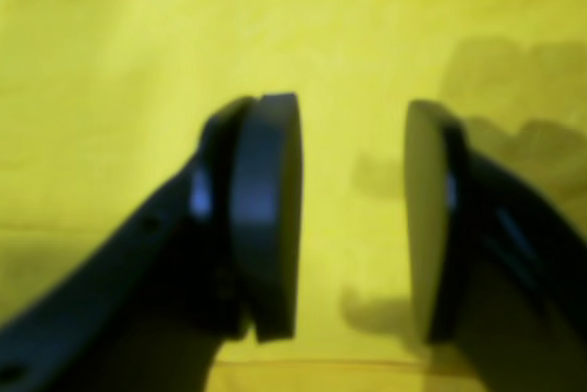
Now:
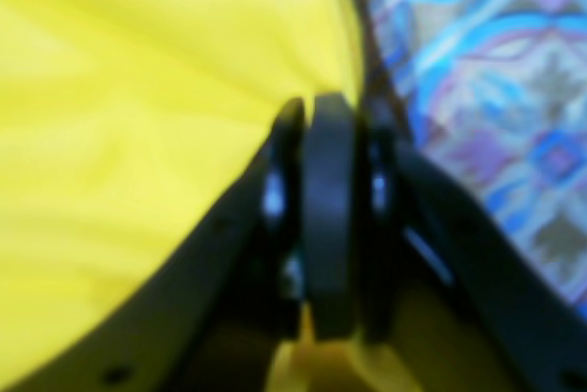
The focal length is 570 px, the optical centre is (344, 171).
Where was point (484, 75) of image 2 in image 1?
out of view
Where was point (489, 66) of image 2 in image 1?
out of view
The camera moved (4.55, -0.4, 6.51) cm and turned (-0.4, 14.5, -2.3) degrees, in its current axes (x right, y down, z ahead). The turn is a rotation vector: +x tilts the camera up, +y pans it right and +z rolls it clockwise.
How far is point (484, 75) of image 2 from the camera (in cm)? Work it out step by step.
Match in image 1: out of view, so can't triangulate
Depth by eye ≈ 16.3 cm
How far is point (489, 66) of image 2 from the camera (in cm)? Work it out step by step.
Match in image 1: out of view, so can't triangulate
Depth by eye ≈ 16.3 cm
